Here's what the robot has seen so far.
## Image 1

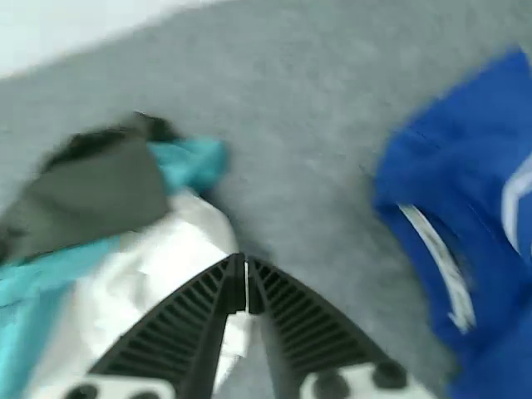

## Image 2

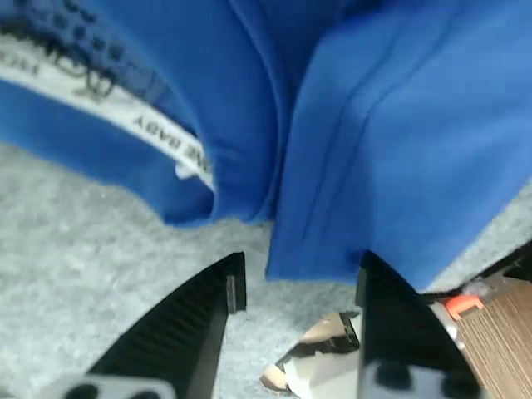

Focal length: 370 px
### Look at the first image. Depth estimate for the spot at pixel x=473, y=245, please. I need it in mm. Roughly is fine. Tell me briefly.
About 257 mm from the camera.

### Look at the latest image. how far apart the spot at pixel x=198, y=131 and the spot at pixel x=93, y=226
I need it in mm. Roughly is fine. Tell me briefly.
About 53 mm, straight-line.

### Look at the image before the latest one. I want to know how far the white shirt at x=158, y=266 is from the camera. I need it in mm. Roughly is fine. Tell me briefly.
263 mm from the camera.

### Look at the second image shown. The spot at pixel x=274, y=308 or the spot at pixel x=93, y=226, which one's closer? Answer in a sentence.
The spot at pixel x=93, y=226 is nearer the lens.

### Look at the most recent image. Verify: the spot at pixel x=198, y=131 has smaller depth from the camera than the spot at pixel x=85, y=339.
yes

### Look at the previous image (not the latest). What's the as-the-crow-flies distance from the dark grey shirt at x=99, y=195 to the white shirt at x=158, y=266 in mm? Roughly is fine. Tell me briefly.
Close to 62 mm.

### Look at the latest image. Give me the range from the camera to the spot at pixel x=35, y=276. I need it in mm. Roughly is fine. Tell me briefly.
Roughly 130 mm from the viewpoint.

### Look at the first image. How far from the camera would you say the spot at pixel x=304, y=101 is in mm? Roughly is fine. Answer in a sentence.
The depth is 330 mm.

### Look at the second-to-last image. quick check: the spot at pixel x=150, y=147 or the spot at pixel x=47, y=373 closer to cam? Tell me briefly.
Closer: the spot at pixel x=47, y=373

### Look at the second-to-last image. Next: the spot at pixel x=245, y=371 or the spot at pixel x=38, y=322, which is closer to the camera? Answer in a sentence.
The closer one is the spot at pixel x=38, y=322.

